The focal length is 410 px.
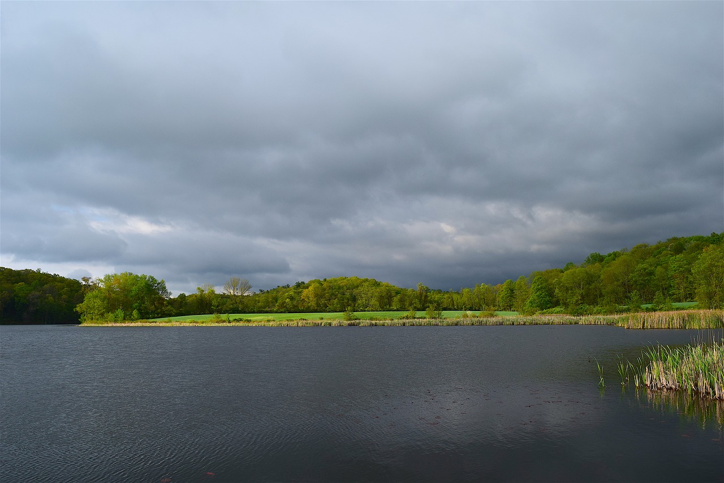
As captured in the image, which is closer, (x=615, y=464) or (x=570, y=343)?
(x=615, y=464)

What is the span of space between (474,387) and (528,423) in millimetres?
6270

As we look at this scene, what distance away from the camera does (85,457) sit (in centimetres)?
1161

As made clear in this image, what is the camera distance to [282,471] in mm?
10406

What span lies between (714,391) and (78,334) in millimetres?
83862

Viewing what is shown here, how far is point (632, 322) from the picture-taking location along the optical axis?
57.2m

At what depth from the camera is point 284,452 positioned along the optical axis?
11.8 m

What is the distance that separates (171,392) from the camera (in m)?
20.3

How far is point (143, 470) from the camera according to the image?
1060 cm

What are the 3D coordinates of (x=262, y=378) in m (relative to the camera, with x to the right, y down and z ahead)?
(-5.84, 8.02, 23.75)

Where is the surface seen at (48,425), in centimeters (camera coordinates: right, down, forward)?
(-1143, 672, 1482)

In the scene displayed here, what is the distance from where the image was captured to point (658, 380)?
725 inches

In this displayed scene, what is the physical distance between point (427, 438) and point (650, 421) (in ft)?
26.1

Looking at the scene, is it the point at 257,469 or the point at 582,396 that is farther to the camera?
the point at 582,396

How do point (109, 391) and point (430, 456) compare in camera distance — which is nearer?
point (430, 456)

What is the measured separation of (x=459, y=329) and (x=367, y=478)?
195ft

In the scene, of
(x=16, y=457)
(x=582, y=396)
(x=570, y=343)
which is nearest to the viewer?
(x=16, y=457)

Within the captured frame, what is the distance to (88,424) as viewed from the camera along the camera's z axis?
14.9 m

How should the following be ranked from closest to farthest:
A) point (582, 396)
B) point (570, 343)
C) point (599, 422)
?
point (599, 422), point (582, 396), point (570, 343)

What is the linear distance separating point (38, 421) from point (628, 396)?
23915 millimetres

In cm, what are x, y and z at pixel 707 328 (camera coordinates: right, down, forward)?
(4079, 1024, 4788)

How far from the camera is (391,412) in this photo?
625 inches

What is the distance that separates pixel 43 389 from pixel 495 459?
23.0 m
